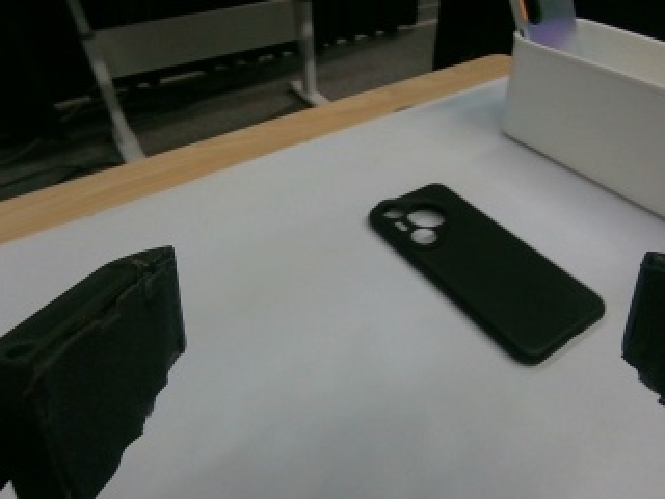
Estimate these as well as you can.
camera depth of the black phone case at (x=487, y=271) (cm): 29.2
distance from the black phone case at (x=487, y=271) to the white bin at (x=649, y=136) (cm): 16.8
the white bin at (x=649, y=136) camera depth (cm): 31.8
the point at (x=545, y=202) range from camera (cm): 36.0
